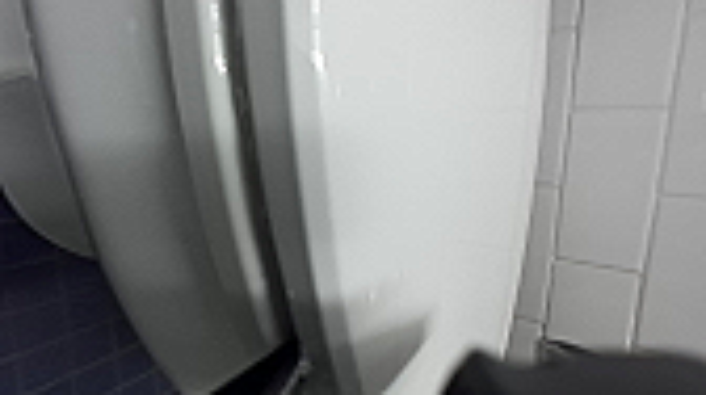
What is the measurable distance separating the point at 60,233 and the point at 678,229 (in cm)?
64.8

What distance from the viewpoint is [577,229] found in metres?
0.44

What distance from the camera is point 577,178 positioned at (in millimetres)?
429

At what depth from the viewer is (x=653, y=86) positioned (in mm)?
379

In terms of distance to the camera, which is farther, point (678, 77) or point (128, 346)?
point (128, 346)

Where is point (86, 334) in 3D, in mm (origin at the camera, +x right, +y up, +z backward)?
(-310, -150, -445)

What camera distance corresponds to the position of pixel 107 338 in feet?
1.52

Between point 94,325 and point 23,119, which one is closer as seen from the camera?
point 23,119

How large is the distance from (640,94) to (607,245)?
16.5 centimetres

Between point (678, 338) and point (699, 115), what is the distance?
0.23m

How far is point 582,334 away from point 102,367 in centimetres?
58.7

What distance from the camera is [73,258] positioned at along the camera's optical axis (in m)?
0.43

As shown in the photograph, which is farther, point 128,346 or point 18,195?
point 128,346

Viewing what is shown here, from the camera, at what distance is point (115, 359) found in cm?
47.4

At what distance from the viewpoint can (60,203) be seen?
1.206 ft

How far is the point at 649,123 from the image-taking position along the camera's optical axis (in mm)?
387

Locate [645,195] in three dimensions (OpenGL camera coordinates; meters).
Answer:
(0.317, 0.014, -0.399)

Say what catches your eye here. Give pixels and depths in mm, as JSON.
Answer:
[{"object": "wall tiles", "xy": [636, 157], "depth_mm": 397}]
